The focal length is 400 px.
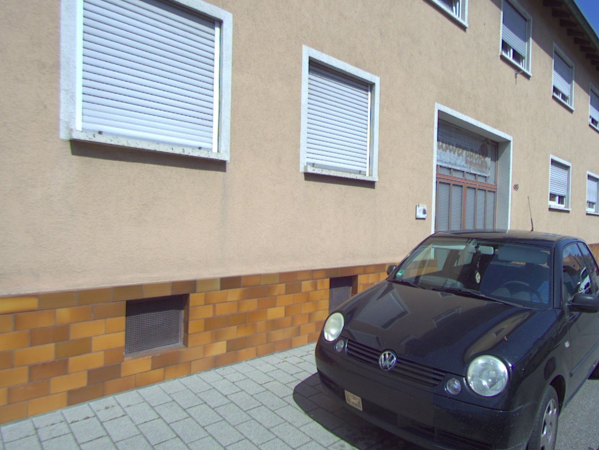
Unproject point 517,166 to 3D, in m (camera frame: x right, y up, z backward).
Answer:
(5.03, 1.30, -9.07)

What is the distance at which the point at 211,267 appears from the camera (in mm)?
3893

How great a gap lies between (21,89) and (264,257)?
2.48 meters

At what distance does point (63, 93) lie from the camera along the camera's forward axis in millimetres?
3054

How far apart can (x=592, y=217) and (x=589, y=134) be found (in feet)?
9.22

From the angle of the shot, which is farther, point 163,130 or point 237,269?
point 237,269

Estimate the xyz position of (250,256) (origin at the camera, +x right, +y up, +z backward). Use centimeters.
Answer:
(-52, -31, -420)

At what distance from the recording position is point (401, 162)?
596 centimetres

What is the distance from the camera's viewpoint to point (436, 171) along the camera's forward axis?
6.60m

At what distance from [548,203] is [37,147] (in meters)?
11.5

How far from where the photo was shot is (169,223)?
11.9 ft

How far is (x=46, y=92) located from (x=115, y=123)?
1.68 ft

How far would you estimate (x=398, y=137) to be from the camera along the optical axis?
5874 mm

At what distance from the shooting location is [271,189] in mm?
4364

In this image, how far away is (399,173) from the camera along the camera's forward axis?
5.93 m

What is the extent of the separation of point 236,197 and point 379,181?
2.39 m

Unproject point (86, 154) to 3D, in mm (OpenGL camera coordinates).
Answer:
(-1665, 530, -3168)

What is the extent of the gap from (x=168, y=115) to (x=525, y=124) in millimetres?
8710

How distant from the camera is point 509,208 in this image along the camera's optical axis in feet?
29.2

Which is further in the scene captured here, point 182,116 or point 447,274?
point 447,274

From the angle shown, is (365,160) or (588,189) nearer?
(365,160)

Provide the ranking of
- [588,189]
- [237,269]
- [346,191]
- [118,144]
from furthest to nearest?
[588,189] → [346,191] → [237,269] → [118,144]

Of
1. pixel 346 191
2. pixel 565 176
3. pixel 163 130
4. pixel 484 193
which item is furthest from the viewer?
pixel 565 176
